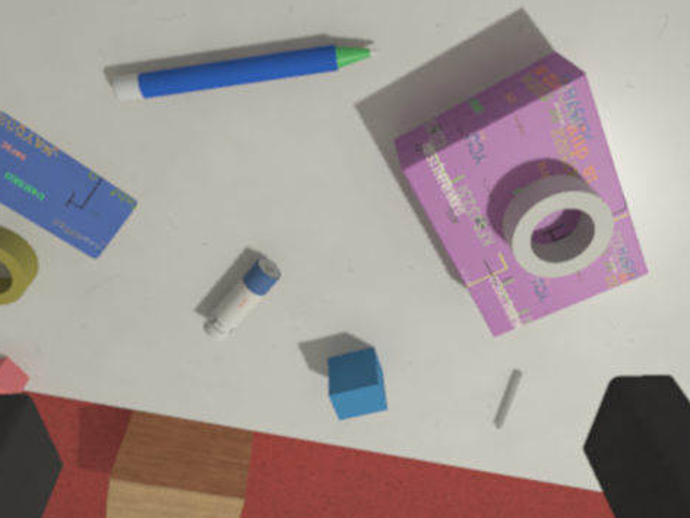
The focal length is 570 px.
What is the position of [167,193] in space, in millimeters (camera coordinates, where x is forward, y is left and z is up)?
(336, 106, 39)

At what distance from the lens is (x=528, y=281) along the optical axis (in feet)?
1.07

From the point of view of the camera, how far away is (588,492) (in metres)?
1.93

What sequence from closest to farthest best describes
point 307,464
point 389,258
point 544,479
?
point 389,258 < point 544,479 < point 307,464

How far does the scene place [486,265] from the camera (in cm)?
32.0

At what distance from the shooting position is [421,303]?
0.39 meters

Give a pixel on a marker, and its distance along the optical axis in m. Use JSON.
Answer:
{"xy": [237, 72], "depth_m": 0.288}

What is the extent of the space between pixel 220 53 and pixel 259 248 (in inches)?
4.64

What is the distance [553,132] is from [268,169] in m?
0.15

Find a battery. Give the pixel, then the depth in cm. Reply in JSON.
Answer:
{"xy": [241, 299], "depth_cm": 35.8}

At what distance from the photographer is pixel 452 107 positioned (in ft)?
1.03

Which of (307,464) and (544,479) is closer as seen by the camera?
(544,479)

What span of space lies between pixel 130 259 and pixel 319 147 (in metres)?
0.14

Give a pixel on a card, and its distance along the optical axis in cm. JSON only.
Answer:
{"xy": [48, 186], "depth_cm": 33.0}

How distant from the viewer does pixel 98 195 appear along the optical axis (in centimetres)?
33.4

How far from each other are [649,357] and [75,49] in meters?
0.42

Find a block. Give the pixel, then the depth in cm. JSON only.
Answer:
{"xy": [355, 384], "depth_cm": 38.0}

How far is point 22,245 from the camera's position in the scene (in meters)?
0.34

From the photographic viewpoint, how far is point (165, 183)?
333mm

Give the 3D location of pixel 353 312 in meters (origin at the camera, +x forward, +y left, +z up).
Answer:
(0.389, -0.005, -0.037)

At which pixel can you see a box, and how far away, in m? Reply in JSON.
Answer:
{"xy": [500, 161], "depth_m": 0.287}
